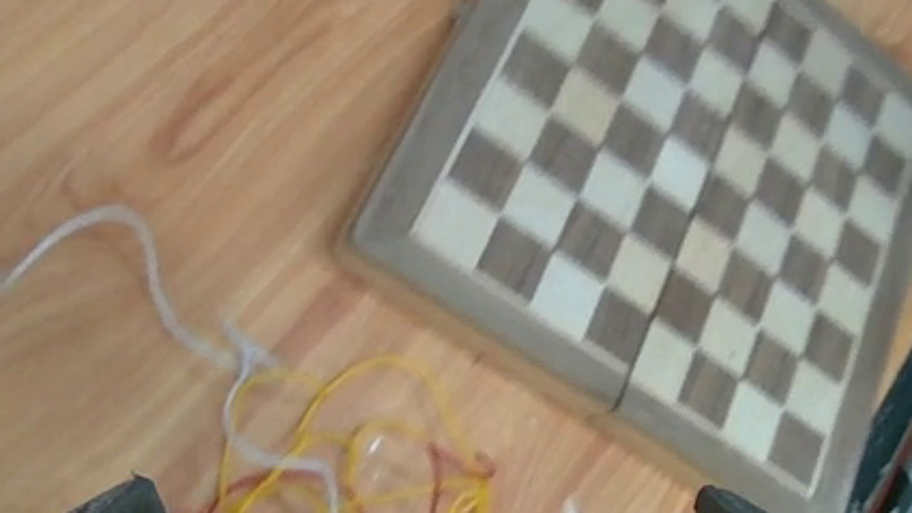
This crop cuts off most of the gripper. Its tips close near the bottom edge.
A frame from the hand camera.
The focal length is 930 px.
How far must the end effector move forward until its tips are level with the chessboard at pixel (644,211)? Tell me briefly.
10.7 inches forward.
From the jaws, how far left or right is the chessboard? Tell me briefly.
Estimate: 4.1 inches to the right.
